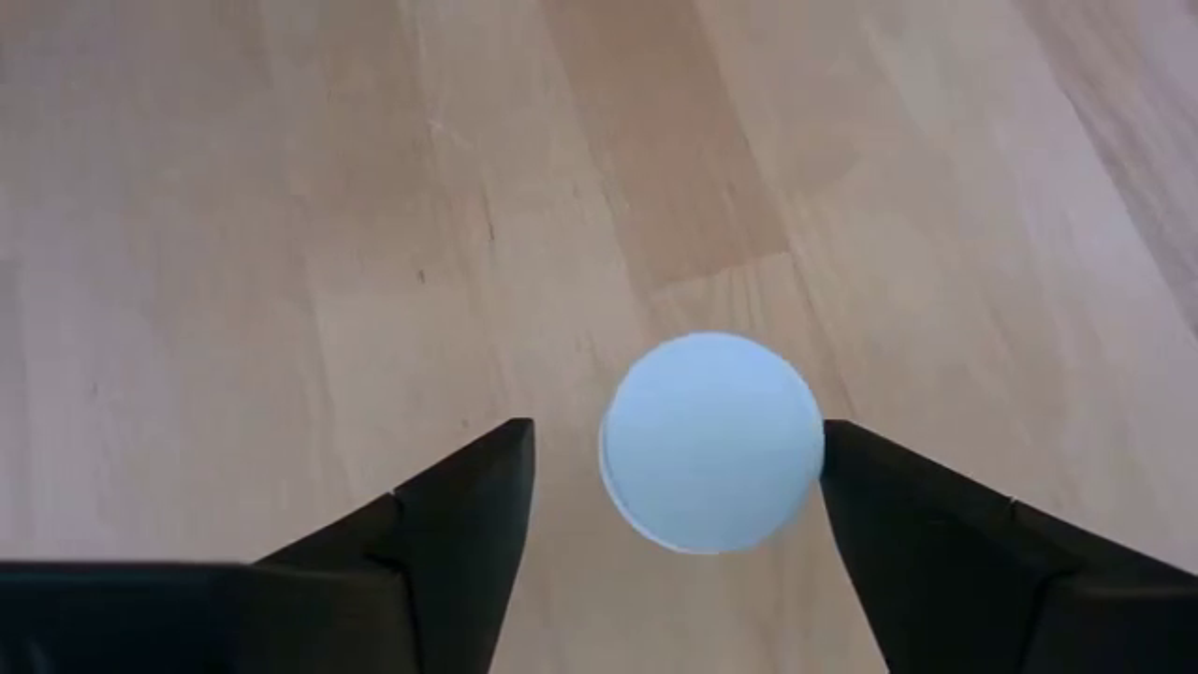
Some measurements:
How wide does the hand have to open to take the upright pill bottle? No need to be exact.
3 cm

